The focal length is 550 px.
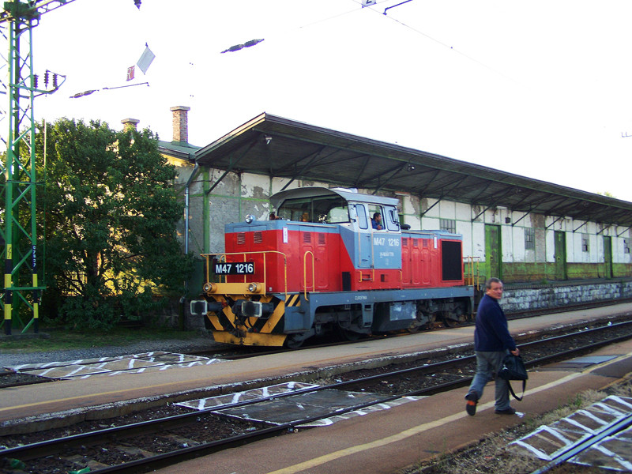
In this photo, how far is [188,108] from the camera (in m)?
19.6

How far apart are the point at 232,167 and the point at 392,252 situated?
519 centimetres

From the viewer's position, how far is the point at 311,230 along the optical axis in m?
12.6

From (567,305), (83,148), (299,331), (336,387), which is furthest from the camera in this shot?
(567,305)

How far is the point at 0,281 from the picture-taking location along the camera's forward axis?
13.6m

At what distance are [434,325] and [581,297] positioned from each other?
15905mm

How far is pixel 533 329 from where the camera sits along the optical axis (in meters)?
15.1

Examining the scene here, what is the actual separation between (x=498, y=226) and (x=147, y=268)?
1910cm

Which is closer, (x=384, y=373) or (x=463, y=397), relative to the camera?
(x=463, y=397)

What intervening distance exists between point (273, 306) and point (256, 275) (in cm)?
101

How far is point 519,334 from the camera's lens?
14094 mm

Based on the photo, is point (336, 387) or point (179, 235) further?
point (179, 235)

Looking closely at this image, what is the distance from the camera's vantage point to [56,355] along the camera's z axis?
446 inches

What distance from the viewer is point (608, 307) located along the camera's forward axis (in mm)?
23797

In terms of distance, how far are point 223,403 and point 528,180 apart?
2028cm

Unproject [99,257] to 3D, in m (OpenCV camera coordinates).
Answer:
(-6.10, 0.57, 15.41)

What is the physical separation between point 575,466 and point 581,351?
8.18 meters

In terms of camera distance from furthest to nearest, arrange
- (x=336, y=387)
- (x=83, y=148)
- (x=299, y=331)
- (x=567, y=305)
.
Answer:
(x=567, y=305), (x=83, y=148), (x=299, y=331), (x=336, y=387)

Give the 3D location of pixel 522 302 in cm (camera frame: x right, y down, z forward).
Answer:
(925, 295, 2441)

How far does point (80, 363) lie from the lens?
1034cm

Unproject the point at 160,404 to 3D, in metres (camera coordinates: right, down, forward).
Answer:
(-2.00, 2.16, 7.02)

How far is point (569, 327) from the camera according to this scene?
16109 millimetres

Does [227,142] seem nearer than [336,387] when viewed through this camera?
No
